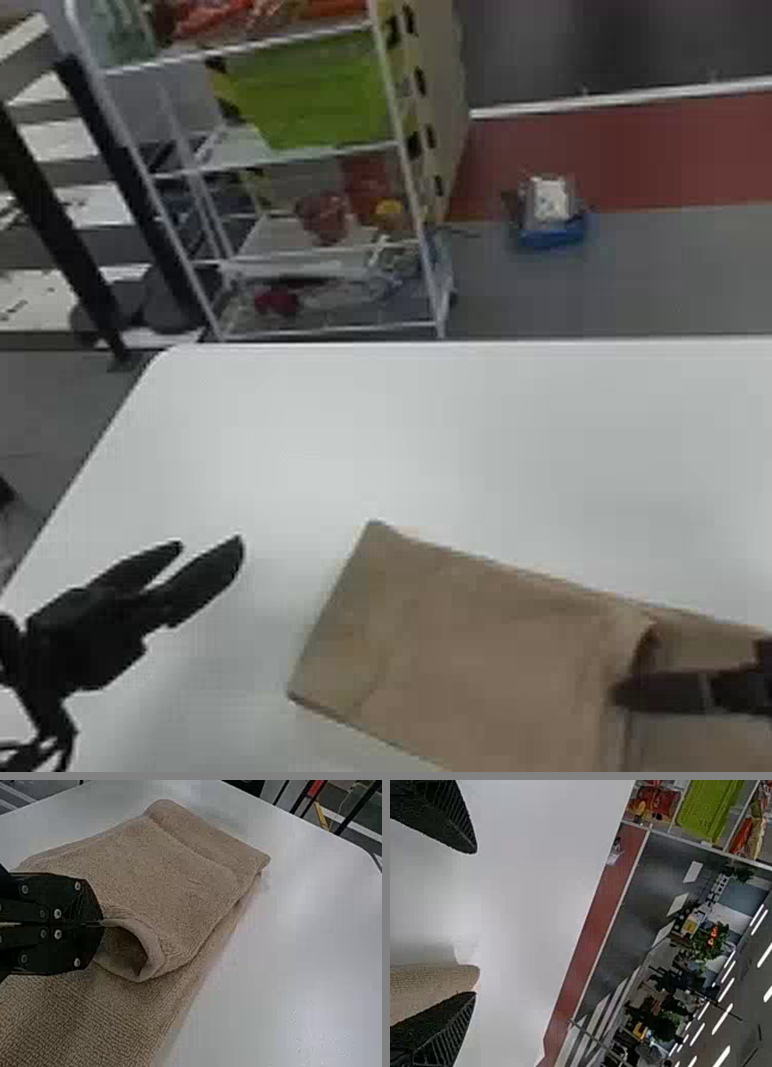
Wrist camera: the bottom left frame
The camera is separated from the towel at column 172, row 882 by 27.1 centimeters.
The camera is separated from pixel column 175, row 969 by 20.3 centimeters.
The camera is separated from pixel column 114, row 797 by 39.2 centimeters.
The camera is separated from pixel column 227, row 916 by 27.4 centimeters.
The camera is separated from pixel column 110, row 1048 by 15.2 centimeters.
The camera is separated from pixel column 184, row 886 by 27.1 centimeters.
